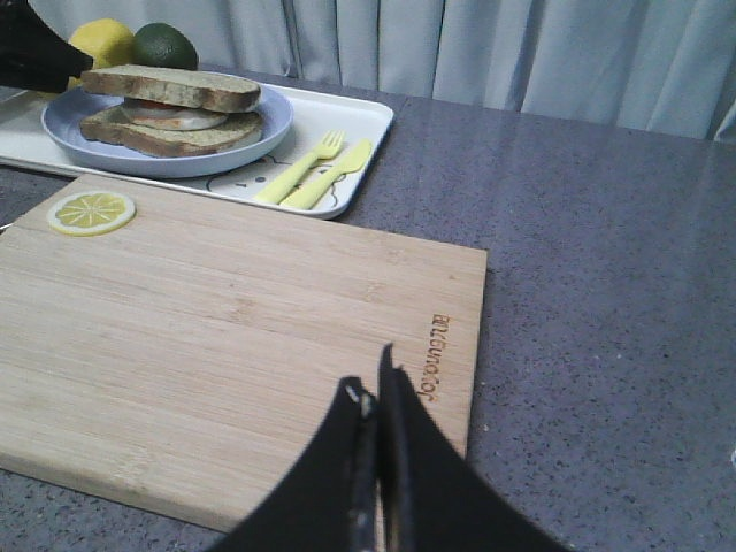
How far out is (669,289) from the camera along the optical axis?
425 mm

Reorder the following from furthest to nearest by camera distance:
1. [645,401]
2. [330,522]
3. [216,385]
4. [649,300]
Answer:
1. [649,300]
2. [645,401]
3. [216,385]
4. [330,522]

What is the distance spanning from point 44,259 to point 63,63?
0.882 feet

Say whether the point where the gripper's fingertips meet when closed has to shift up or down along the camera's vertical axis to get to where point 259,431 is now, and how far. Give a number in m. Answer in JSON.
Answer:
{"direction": "down", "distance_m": 0.050}

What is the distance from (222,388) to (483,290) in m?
0.179

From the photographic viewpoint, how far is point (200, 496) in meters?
0.246

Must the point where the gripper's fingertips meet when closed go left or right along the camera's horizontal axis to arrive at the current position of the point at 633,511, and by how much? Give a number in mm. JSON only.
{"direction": "right", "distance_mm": 125}

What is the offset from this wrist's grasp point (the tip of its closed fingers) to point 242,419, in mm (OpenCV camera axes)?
(-63, 45, 163)

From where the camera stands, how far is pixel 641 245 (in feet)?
1.552

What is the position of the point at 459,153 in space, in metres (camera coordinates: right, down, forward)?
(0.100, -0.115, 0.597)

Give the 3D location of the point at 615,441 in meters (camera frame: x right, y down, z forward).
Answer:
(0.135, 0.095, 0.306)

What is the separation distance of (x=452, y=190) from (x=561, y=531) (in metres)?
0.328

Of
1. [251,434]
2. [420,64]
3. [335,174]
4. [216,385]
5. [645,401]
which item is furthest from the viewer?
[420,64]

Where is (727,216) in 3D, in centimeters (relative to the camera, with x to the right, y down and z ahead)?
(33.4, -4.2, 52.5)

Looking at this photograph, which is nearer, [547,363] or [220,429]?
[220,429]

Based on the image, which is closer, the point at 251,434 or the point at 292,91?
the point at 251,434

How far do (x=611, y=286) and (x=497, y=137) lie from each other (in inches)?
10.75

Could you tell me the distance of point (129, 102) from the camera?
1.750ft

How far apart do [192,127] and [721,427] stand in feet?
1.509

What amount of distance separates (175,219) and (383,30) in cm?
40.9

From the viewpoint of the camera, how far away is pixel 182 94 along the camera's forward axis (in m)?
0.500

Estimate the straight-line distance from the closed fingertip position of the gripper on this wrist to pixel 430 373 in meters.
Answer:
0.202

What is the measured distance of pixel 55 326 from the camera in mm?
322

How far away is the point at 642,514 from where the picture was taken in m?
0.272

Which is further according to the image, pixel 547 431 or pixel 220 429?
pixel 547 431

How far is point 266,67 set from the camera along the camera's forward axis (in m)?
0.759

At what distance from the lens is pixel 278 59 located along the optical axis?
2.444 ft
